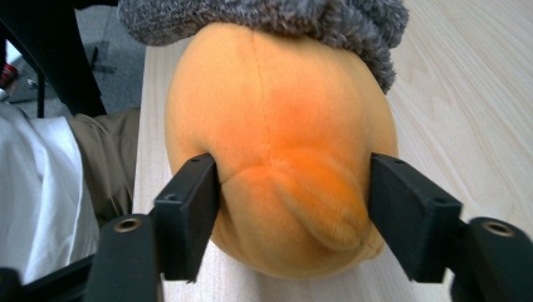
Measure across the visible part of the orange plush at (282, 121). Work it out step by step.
Actual size ≈ 8.0 cm
Edges: (260, 271), (295, 36)
Size in the image = √((295 - 260)² + (271 - 36)²) = 238 px
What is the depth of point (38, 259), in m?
0.23
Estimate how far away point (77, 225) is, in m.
0.26
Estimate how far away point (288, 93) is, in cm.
8.3
